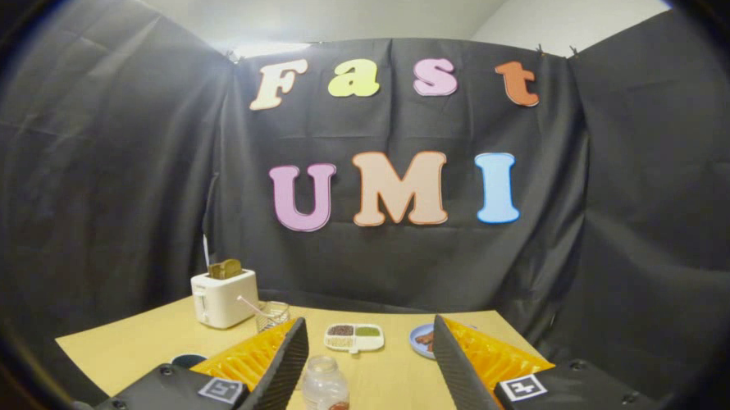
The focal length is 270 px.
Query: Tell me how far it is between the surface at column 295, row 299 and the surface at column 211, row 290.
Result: 522 millimeters
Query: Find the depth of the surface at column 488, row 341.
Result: 102 millimeters
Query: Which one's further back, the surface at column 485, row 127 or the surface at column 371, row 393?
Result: the surface at column 485, row 127
